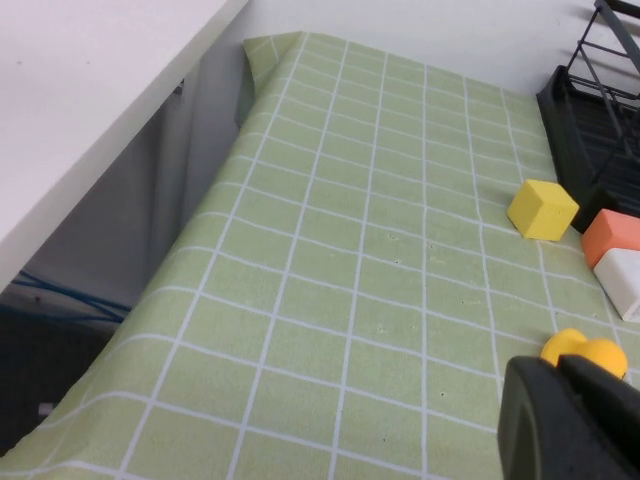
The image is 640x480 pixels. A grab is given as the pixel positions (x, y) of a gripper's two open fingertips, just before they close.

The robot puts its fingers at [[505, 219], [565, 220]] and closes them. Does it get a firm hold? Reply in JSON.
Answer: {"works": true}

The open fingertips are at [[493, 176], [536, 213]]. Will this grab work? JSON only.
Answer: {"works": false, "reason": "finger_hits_object"}

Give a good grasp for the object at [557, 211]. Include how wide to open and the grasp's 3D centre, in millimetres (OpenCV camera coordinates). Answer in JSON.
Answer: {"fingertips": [[504, 219], [571, 225]], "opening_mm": 64, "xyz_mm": [185, -22, 505]}

